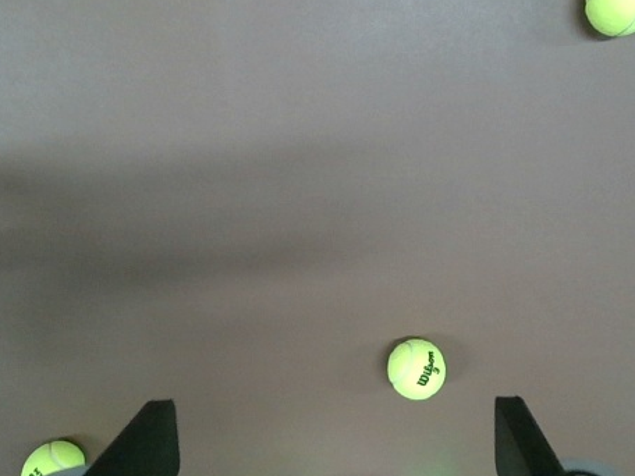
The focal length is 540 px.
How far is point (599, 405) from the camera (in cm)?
68.7
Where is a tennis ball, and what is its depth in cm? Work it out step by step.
Position in the image: (417, 369)
Endpoints: (416, 337), (416, 400)
Apparent size = 400 - 337 = 63 px
Actual size: about 7.1 cm
Distance = focal length * actual size / apparent size = 540 * 7.1 / 63 = 60.9 cm
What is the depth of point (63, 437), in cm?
67.9
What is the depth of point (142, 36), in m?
0.56
